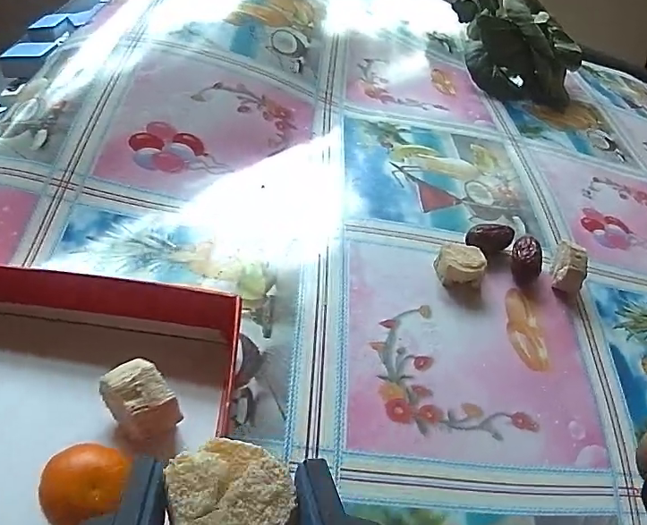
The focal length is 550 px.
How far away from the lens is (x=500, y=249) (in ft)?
0.999

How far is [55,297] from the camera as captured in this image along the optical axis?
0.214 m

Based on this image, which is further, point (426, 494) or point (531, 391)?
point (531, 391)

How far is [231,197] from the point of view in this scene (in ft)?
1.028

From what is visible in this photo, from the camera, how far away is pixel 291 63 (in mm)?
412

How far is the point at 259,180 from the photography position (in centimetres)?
32.9

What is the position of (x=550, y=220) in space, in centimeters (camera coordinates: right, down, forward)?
(15.2, -3.2, 34.6)

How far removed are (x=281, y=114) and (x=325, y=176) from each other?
0.068 m

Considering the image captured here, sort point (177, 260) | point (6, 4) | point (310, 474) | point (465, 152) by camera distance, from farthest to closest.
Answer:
point (6, 4) > point (465, 152) > point (177, 260) > point (310, 474)

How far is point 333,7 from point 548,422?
40.8 cm

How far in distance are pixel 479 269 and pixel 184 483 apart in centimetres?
20.8

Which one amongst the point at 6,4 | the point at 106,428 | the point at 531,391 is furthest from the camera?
the point at 6,4

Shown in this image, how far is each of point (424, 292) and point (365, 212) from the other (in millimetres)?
65

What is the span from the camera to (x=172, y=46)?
370mm

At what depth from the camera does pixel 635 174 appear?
1.414 feet

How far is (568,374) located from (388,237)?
121 millimetres

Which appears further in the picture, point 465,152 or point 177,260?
point 465,152

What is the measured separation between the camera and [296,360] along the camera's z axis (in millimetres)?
236

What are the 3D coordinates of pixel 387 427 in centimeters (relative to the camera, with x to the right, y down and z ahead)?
(2.7, 6.6, 21.7)

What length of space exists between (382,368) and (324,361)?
0.085 ft

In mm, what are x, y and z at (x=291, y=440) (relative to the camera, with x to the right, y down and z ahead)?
(-12, 69, 206)

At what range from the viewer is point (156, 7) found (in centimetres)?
39.8

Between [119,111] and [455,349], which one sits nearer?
[455,349]
